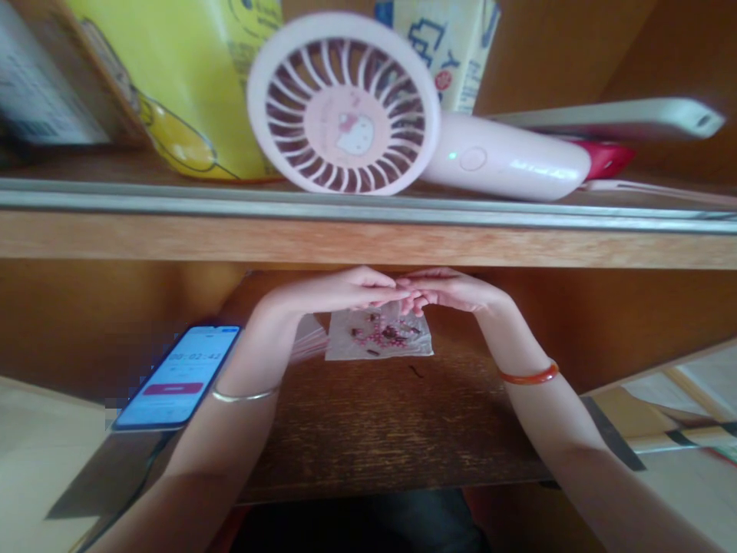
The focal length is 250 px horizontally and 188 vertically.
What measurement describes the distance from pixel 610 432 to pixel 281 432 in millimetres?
404

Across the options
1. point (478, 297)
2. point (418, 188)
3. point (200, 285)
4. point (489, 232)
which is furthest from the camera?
point (200, 285)

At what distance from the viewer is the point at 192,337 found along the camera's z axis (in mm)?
368

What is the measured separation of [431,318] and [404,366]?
0.131 m

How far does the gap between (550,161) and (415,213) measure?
69 millimetres

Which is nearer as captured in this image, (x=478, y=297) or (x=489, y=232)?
(x=489, y=232)

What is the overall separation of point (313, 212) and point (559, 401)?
1.086 feet

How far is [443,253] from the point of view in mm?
100

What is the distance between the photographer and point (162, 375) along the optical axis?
1.043 ft

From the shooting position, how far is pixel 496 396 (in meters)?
0.321

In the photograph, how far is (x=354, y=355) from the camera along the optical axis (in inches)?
15.04

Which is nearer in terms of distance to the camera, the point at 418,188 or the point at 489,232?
the point at 489,232

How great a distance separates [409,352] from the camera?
387 mm

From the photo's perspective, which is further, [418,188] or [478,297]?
[478,297]

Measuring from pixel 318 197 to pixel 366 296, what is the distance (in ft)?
0.489

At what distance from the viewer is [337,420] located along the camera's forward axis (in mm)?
305

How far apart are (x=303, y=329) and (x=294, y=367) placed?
7.3 centimetres

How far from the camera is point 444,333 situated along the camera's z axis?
41.9cm

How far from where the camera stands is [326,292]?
22.3 cm

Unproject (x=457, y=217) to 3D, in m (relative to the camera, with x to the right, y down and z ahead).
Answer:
(0.034, -0.030, 0.089)

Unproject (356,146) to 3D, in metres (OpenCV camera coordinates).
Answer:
(-0.004, -0.061, 0.088)

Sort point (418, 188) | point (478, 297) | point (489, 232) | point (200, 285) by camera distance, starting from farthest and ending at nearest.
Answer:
point (200, 285) → point (478, 297) → point (418, 188) → point (489, 232)

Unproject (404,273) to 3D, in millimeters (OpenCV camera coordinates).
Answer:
(43, -5, 281)
